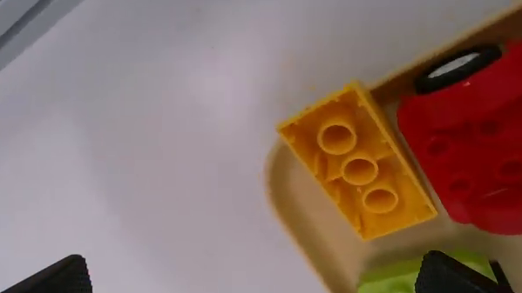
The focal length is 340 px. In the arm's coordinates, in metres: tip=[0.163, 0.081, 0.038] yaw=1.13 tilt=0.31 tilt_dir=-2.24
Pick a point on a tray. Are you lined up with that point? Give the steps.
Tray: pixel (295, 196)
Where the gripper would land: (299, 169)
Offset right in the picture ≈ -0.001 m
Offset up in the picture ≈ -0.015 m
Picture right, in the arm's axes = (cos(yaw), sin(yaw)) = (cos(1.13), sin(1.13)) = (0.427, 0.904)
Picture up, in the arm's axes = (-sin(yaw), cos(yaw)) = (-0.904, 0.427)
Move = offset right * picture right + offset up * picture up = -0.001 * (0.427, 0.904) + (-0.015) * (-0.904, 0.427) = (0.013, -0.007) m
Target = tip + move = (0.163, 0.081) + (0.013, -0.007) = (0.176, 0.074) m
Distance to move = sqrt(0.013^2 + (-0.007)^2) = 0.015 m
Lined up (within 0.02 m)? 0.015 < 0.02, so yes
